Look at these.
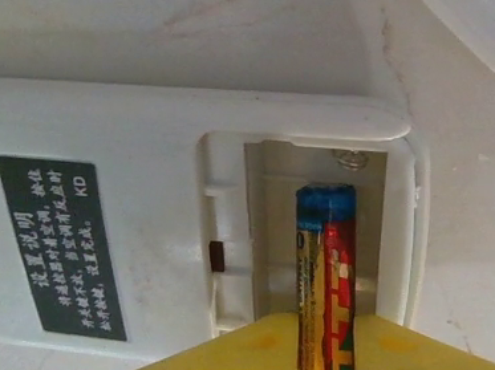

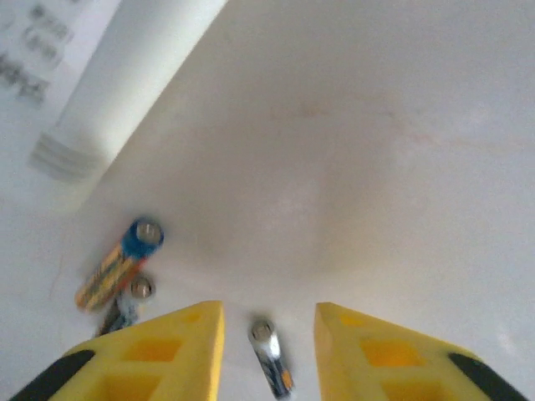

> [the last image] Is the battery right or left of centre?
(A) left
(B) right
A
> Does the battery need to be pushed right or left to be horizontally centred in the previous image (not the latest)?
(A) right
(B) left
B
